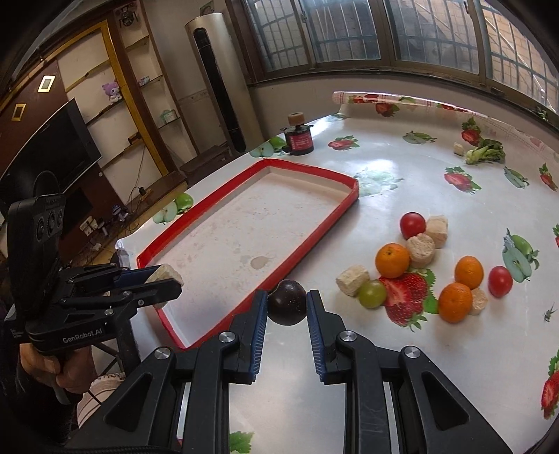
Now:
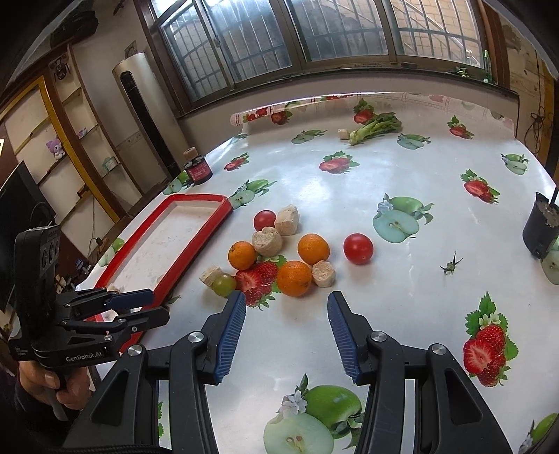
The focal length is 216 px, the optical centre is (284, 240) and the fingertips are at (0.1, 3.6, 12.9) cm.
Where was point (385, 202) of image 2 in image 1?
[508, 238]
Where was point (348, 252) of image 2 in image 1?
[494, 283]
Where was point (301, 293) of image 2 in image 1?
[460, 320]
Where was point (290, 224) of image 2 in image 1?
[445, 237]
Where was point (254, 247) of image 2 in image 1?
[412, 255]
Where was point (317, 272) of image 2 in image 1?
[475, 299]
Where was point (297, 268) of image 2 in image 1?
[466, 292]
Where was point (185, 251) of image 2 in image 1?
[311, 237]
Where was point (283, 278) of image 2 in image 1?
[453, 302]
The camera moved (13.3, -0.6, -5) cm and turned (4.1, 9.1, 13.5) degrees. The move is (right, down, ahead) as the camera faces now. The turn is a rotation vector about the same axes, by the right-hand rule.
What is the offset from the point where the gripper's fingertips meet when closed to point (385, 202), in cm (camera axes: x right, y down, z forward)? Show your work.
Match in image 1: (508, 238)
Lens distortion: too large to triangulate
Depth ~ 27.4 cm
Right of the camera ~ 14.0 cm
Down from the camera ~ -5.3 cm
Offset = (right, down, depth) - fingertips = (14.0, -5.3, 27.4) - (0.1, 3.6, 12.9) = (13.9, -8.9, 14.5) cm
Would closing now pinch that exact spot? no
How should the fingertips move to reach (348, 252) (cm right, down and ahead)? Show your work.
Match in image 1: (494, 283)
Lens distortion: too large to triangulate
Depth ~ 21.5 cm
Right of the camera ~ 6.6 cm
Down from the camera ~ 1.2 cm
Offset = (right, down, depth) - fingertips = (6.6, 1.2, 21.5) - (0.1, 3.6, 12.9) = (6.5, -2.4, 8.6) cm
Would closing now pinch that exact spot? no
